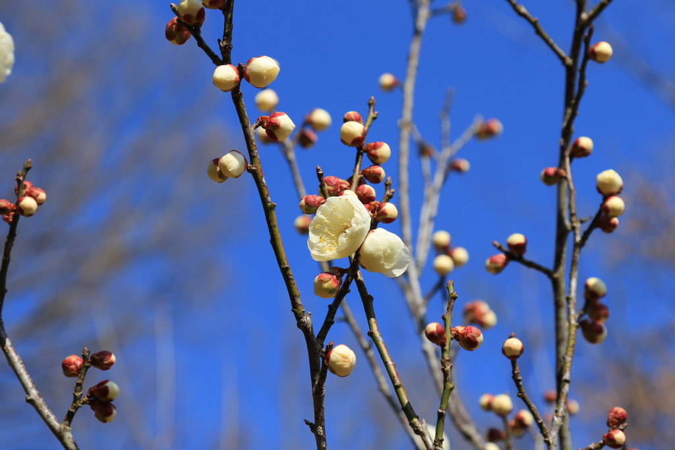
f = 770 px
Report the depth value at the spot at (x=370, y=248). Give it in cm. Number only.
25.4

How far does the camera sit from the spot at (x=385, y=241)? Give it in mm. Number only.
255

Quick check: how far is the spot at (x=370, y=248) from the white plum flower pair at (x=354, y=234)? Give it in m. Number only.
0.007

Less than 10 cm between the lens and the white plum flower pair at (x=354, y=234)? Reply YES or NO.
NO

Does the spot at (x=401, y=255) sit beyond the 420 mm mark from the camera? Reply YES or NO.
NO

